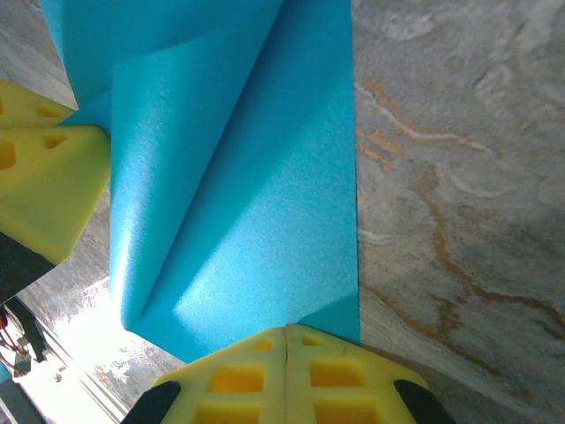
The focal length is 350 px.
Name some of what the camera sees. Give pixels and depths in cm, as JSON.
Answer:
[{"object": "folded sheet", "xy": [238, 194], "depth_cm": 8.2}]

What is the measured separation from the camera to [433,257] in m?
0.061

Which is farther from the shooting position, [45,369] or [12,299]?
[45,369]

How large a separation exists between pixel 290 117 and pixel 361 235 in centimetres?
2.7

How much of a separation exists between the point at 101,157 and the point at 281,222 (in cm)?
6.2

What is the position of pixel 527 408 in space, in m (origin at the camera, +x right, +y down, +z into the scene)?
(0.043, 0.035, 0.061)

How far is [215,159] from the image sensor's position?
8.2 centimetres

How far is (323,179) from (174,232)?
0.053 meters

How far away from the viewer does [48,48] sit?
11.3 centimetres

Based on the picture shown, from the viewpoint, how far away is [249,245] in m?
0.087

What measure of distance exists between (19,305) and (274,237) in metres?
0.377

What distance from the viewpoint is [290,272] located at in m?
0.082

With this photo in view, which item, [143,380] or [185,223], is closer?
[185,223]

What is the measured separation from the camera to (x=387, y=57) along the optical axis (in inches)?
2.07

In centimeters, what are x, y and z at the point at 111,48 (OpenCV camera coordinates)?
(-4.5, -4.3, 8.9)

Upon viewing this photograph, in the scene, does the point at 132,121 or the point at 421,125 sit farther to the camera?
the point at 132,121

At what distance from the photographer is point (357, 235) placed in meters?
0.068

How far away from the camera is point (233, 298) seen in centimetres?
10.0
